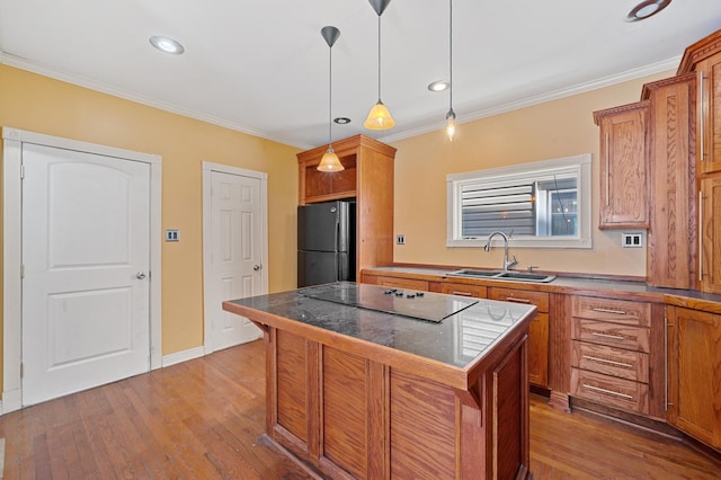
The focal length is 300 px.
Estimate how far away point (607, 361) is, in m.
2.115
